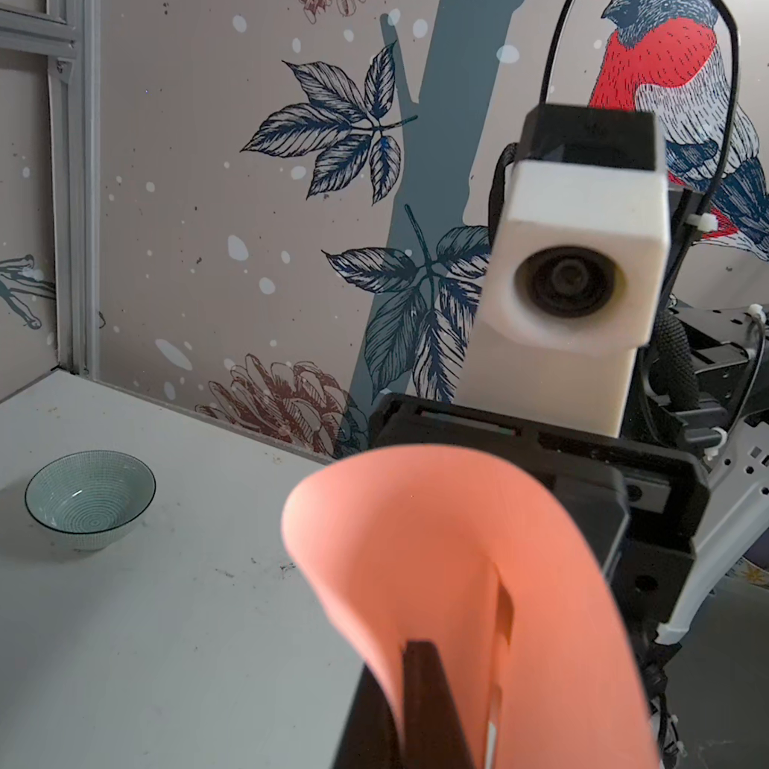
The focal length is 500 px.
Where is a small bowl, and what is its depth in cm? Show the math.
Pixel: (89, 495)
Edge pixels: (53, 462), (133, 526)
Size in pixels = sqrt((133 - 53)**2 + (526 - 462)**2) = 102 px
Physical size ~ 10.4 cm
Distance = focal length * physical size / size in pixels = 500 * 10.4 / 102 = 51.0 cm
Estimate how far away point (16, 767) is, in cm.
36.3
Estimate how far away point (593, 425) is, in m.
0.146
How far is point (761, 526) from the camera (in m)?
0.411
